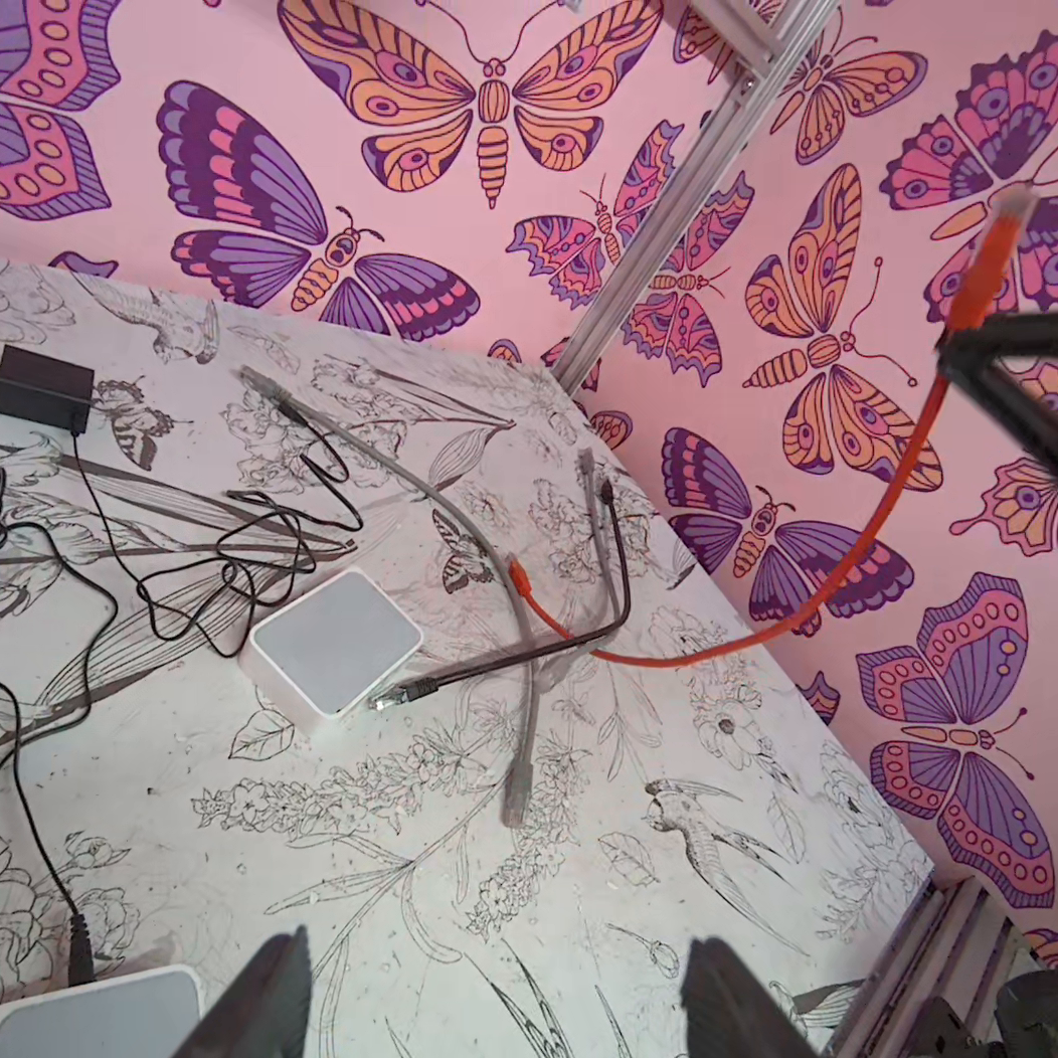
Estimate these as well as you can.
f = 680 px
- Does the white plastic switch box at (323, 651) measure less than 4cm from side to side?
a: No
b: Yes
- a
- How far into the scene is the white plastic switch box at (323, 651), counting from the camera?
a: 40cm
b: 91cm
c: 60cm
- a
